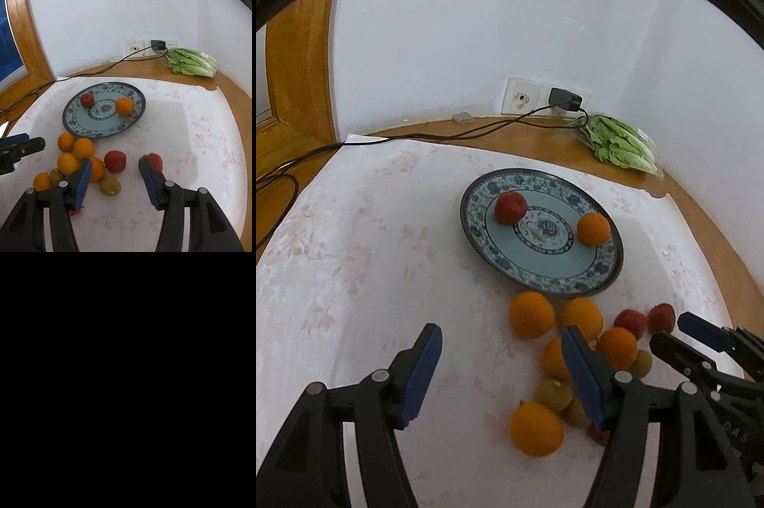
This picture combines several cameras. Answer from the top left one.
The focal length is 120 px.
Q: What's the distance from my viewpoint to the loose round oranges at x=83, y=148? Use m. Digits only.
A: 0.162
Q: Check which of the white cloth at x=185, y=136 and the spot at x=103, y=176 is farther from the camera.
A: white cloth at x=185, y=136
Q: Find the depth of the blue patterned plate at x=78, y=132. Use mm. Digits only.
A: 203
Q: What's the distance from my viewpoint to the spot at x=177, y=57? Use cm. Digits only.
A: 35.8
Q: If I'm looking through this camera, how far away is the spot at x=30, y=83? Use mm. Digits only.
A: 376
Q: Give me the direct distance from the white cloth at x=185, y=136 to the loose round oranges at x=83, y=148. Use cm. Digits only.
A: 16.7
